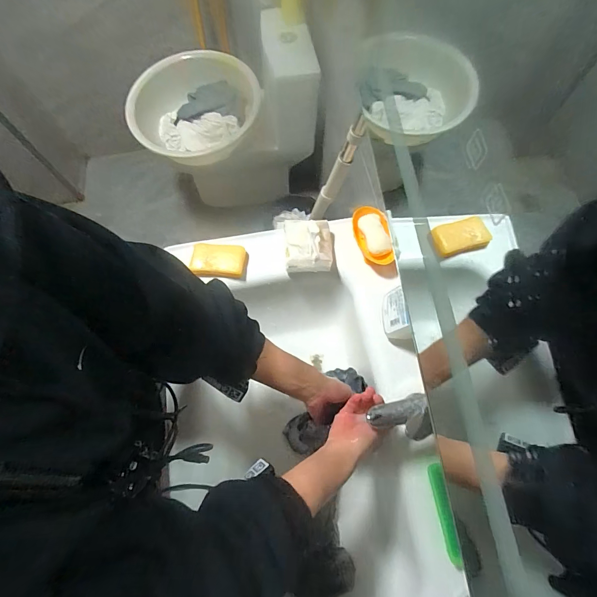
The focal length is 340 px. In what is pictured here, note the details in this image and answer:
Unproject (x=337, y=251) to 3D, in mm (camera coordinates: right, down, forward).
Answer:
(81, -99, 708)

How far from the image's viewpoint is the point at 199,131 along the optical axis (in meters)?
1.200

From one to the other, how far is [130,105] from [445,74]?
1.149m

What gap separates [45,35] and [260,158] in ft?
3.160

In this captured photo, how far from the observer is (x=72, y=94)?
4.864 ft

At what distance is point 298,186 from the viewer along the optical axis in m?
1.767

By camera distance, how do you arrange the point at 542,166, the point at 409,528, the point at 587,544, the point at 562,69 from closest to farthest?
the point at 587,544 → the point at 409,528 → the point at 562,69 → the point at 542,166

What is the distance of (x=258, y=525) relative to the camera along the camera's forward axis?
1.096 ft

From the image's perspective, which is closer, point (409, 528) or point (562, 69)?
point (409, 528)

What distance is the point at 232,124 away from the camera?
1.183 meters

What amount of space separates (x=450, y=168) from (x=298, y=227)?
4.935 feet

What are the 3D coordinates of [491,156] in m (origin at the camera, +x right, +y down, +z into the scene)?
(0.998, -0.737, 1.738)

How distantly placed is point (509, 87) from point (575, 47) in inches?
9.58

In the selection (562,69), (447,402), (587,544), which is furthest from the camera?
(562,69)

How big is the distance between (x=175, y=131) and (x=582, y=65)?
1655 mm

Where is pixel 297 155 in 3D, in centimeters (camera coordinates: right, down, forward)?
(-0.5, -58.4, 137.1)

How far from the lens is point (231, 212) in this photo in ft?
5.510

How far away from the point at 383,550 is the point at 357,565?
5.1 cm

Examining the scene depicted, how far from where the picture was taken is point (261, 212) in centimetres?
163.7

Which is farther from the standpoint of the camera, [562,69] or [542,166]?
[542,166]

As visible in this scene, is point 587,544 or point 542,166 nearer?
point 587,544

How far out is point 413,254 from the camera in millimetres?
689

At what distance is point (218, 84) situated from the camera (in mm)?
1245
